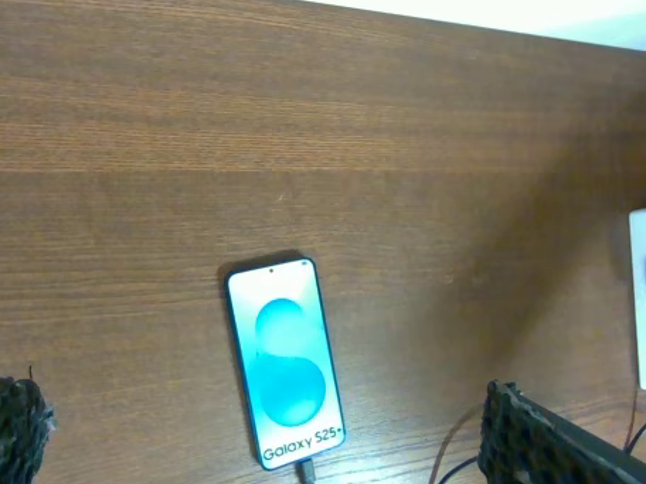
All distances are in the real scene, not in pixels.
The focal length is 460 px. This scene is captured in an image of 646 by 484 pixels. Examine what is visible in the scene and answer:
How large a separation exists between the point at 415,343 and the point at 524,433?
0.35 m

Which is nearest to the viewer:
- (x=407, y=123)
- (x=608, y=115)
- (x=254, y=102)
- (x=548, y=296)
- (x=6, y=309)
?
(x=6, y=309)

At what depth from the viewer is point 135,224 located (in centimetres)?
32.4

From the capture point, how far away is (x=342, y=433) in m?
0.38

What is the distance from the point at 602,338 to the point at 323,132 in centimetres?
39.0

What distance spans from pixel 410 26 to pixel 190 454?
0.42 m

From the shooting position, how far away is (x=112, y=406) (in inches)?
12.15

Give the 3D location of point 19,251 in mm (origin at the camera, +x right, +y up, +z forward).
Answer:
(-205, -6, 289)

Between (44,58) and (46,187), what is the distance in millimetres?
91

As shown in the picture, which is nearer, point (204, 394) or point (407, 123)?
point (204, 394)

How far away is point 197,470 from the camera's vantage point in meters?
0.33

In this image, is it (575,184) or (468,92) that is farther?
(575,184)

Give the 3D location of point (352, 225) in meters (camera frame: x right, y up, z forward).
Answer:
(0.024, 0.014, 0.404)

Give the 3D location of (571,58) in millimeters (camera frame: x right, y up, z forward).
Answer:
(273, 203, 540)

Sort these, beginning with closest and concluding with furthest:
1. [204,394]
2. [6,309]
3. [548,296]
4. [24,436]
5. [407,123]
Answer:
[24,436] < [6,309] < [204,394] < [407,123] < [548,296]

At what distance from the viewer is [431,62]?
0.45 m

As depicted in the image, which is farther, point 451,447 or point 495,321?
point 495,321

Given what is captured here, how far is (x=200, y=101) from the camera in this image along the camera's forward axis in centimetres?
35.1

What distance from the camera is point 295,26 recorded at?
0.39 meters

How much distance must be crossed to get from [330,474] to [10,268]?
0.962 ft

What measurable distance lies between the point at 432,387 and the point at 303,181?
0.22 meters

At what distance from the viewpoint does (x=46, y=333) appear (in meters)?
0.29

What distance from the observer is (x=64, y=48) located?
1.014ft
